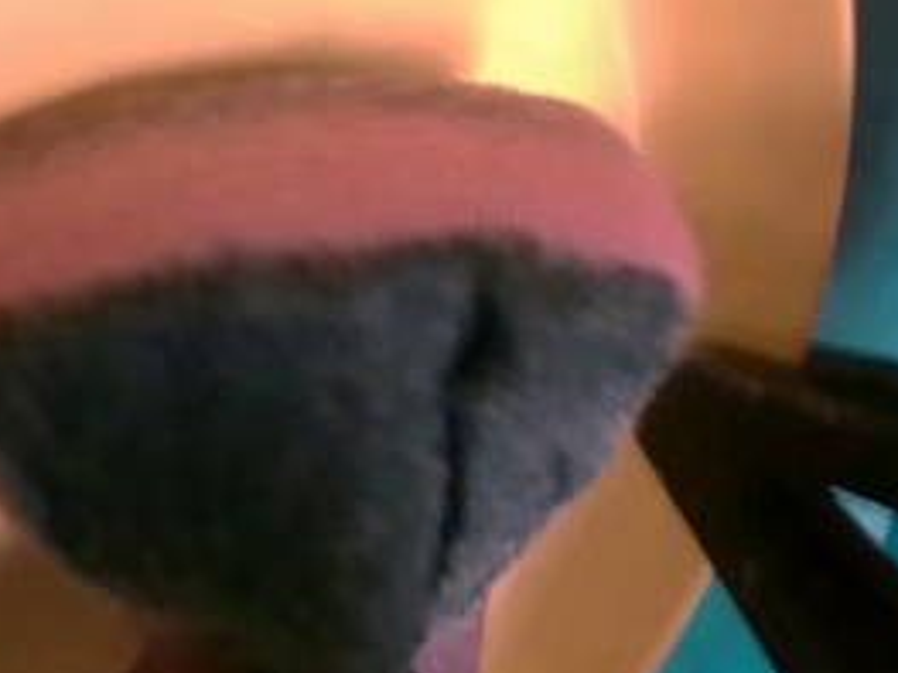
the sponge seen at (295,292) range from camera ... 86 mm
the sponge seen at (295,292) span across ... 54 mm
